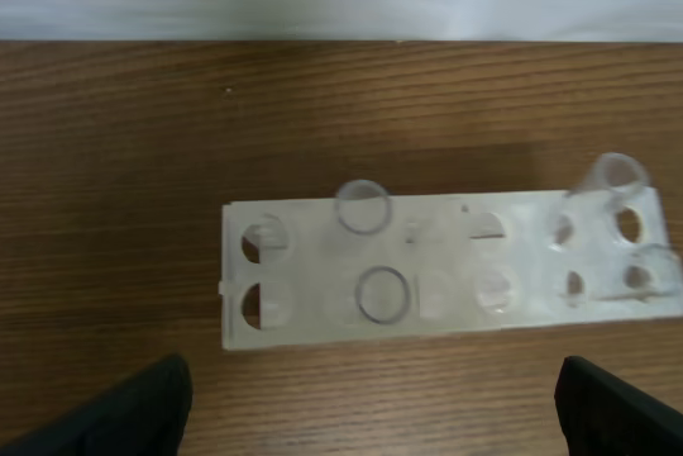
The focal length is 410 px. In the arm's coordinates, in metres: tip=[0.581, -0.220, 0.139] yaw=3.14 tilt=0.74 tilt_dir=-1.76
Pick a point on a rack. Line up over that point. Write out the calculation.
Rack: at (443, 274)
Where the gripper would land: (344, 354)
Gap right in the image ≈ 0.033 m
Gap up in the image ≈ 0.034 m
Image right, in the arm's axes = (cos(yaw), sin(yaw)) = (cos(3.14), sin(3.14)) = (-1.000, 0.002)
Image up, in the arm's axes = (-sin(yaw), cos(yaw)) = (-0.002, -1.000)
Move = gap right · image right + gap up · image up = 0.033 · (-1.000, 0.002) + 0.034 · (-0.002, -1.000) = (-0.033, -0.034) m
Target = tip + move = (0.581, -0.220) + (-0.033, -0.034) = (0.548, -0.254) m
Length of the move = √((-0.033)² + (-0.034)²) = 0.047 m
Lined up before moving (within 0.02 m)? 0.047 ≥ 0.02, so no
